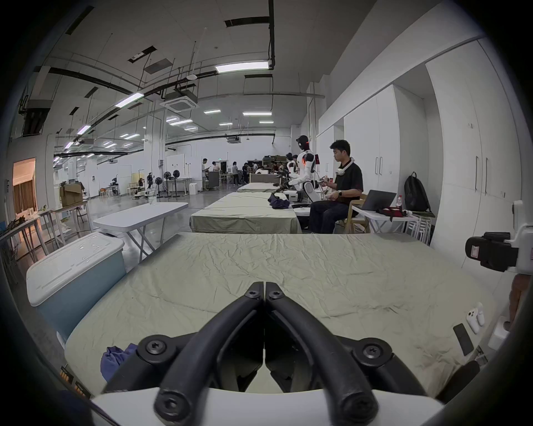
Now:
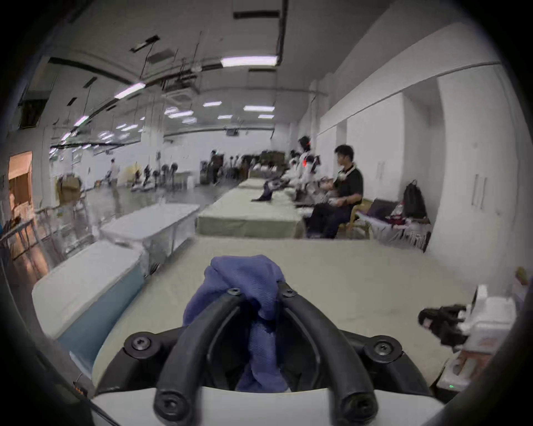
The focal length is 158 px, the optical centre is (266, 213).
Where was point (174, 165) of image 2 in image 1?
[176, 171]
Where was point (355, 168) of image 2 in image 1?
[352, 163]
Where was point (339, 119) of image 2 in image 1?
[336, 119]
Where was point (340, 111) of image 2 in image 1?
[336, 110]
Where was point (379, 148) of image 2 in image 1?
[376, 143]
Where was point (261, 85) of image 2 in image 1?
[259, 91]
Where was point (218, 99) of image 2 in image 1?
[217, 106]
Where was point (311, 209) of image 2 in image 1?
[309, 207]
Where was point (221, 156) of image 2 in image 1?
[224, 162]
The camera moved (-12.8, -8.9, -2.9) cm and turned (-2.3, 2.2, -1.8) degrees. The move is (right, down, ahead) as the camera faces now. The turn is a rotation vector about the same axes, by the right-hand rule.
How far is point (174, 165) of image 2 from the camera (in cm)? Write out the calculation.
Match in image 1: (176, 171)
Lens distortion: too large to triangulate
Estimated depth ≈ 544.3 cm
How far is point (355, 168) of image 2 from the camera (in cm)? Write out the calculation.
Match in image 1: (352, 163)
Lens distortion: too large to triangulate
Estimated depth ≈ 167.8 cm
